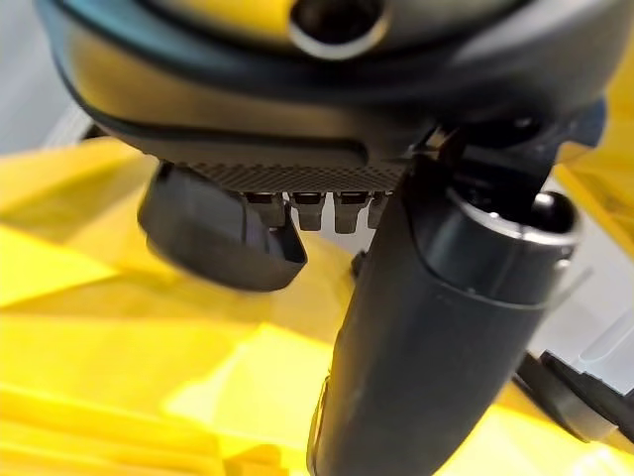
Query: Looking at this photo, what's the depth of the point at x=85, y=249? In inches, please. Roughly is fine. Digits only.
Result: 8
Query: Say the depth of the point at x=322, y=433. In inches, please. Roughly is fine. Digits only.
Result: 4
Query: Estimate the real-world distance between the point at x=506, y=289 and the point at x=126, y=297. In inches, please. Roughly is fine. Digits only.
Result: 8
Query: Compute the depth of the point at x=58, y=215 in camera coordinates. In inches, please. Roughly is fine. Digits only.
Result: 8
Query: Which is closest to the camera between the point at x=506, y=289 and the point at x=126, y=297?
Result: point at x=506, y=289
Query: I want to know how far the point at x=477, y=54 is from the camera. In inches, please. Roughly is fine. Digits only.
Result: 2
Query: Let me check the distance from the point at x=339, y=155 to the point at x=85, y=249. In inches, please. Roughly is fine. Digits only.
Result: 8
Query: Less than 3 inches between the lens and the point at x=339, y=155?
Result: yep
